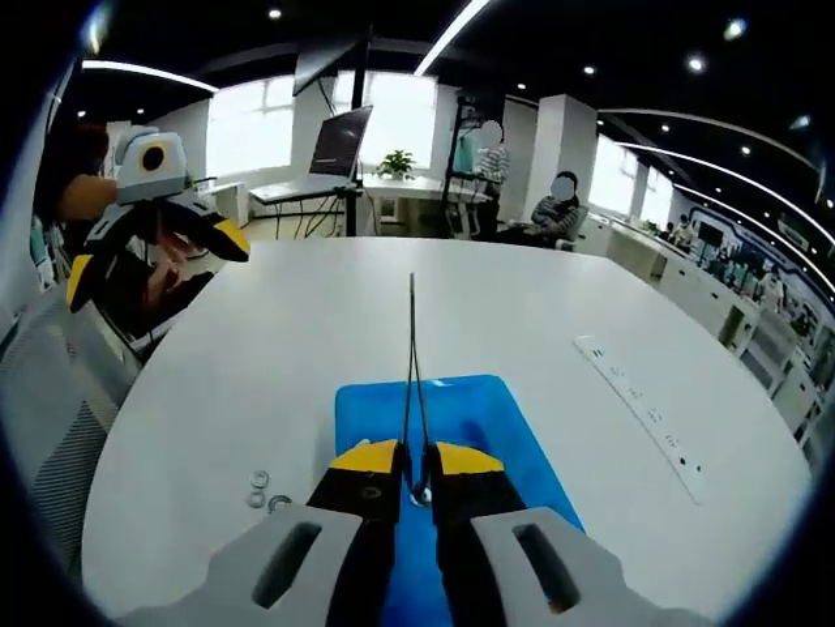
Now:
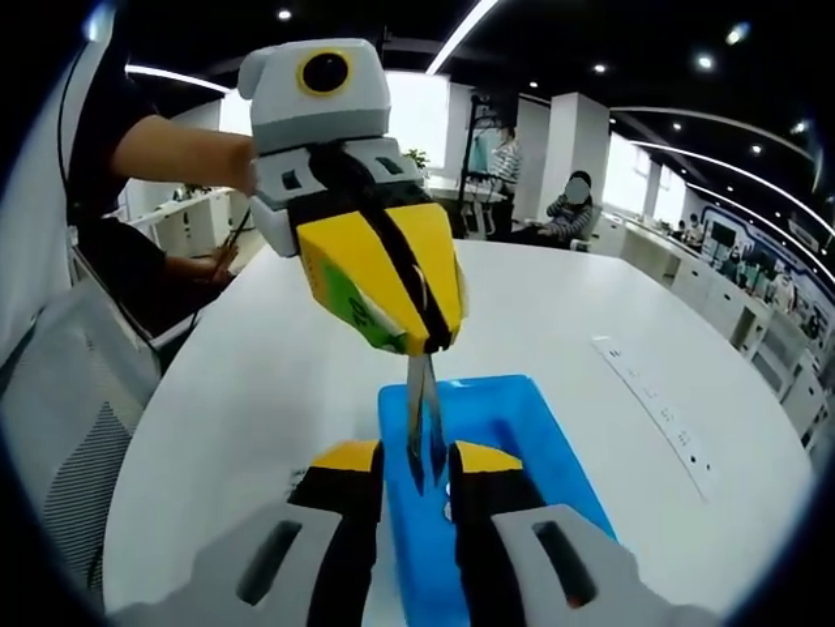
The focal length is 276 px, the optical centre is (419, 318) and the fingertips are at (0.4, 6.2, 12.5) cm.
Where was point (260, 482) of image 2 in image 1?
[226, 483]
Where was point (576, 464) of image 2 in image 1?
[548, 467]
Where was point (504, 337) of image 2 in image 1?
[479, 336]
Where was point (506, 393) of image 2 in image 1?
[476, 394]
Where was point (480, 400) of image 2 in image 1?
[448, 400]
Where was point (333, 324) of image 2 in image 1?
[304, 325]
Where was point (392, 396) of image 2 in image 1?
[353, 395]
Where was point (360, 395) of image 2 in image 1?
[324, 394]
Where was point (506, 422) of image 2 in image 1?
[476, 423]
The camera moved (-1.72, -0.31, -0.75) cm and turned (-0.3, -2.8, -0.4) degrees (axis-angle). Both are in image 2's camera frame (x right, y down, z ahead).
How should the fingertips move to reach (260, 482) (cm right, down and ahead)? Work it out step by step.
In image 1: (226, 483)
Lens distortion: too large to triangulate
Depth by eye ≈ 15.5 cm
Right of the camera ≈ -12.0 cm
Down from the camera ≈ 12.3 cm
Offset = (right, down, depth) - fingertips = (-12.0, 12.3, 15.5) - (0.4, 6.2, 12.5) = (-12.4, 6.1, 3.0) cm
If I closed now, would that point be between the fingertips? no
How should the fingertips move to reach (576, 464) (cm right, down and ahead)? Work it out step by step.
In image 1: (548, 467)
Lens distortion: too large to triangulate
Depth by eye ≈ 13.8 cm
Right of the camera ≈ 10.1 cm
Down from the camera ≈ 9.3 cm
Offset = (right, down, depth) - fingertips = (10.1, 9.3, 13.8) - (0.4, 6.2, 12.5) = (9.7, 3.1, 1.3) cm
If I closed now, would that point be between the fingertips? no
